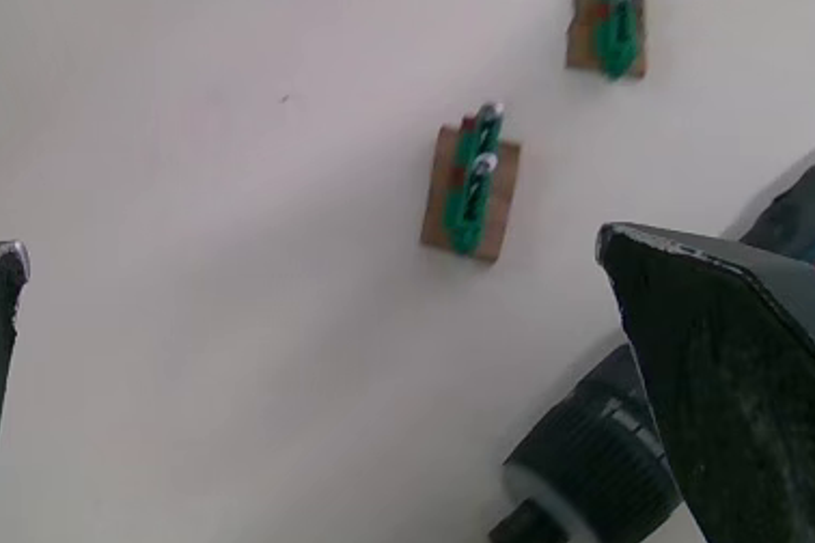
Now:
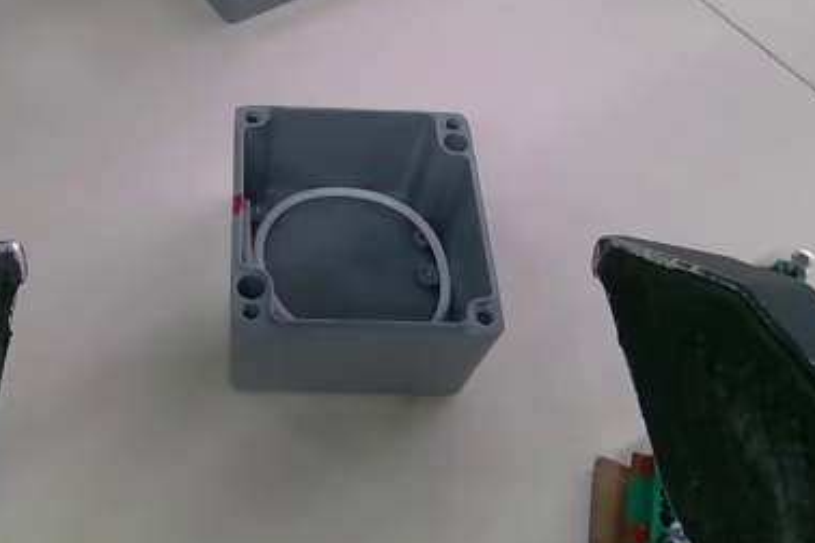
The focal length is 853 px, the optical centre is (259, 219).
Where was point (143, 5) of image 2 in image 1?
out of view
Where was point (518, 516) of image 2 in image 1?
[353, 160]
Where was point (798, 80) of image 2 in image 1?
out of view
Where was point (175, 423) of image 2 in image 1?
[73, 107]
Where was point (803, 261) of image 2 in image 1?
out of view
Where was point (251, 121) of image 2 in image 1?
moved
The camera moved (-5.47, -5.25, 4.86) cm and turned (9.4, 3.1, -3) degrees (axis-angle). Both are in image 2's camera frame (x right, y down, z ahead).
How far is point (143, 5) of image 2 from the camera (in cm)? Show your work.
Match in image 1: out of view, so can't triangulate
Depth by eye: about 33.7 cm
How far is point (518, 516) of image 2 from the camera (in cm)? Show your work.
Match in image 1: (353, 160)
Lens distortion: small
With the camera's turn undone = (353, 160) rotated by (-9.4, -3.1, 3) degrees = (306, 304)
Shift in x = 306 - 518 = -212 px
Pixels from centre = 306 - 259 = 47 px
Depth = (focal length * move right - pixels from centre * move ahead) / shift = (853 * (-5.47) - 47 * 4.86) / (-212) = (-4665.91 - 228.42) / (-212) = -4894.33 / (-212) = 23.1 cm
